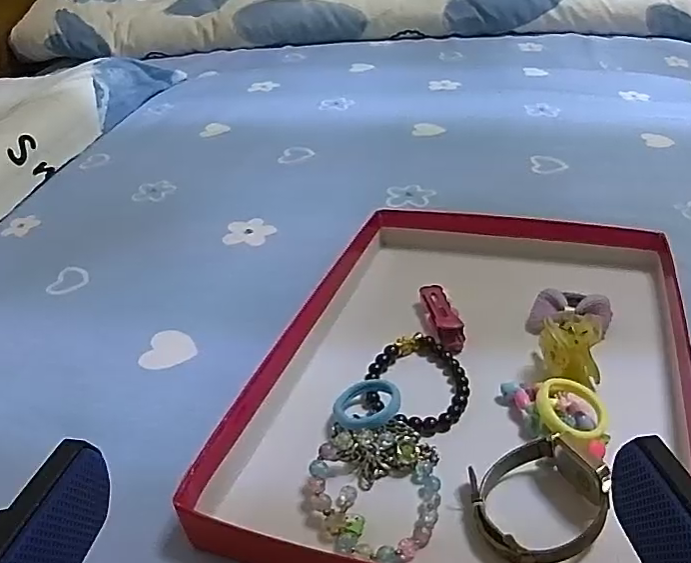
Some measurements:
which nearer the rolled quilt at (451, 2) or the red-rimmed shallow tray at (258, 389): The red-rimmed shallow tray.
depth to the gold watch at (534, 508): 246 mm.
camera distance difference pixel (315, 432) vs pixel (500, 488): 43 mm.
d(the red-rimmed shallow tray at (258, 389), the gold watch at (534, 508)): 144 mm.
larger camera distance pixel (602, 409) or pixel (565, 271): Pixel (565, 271).
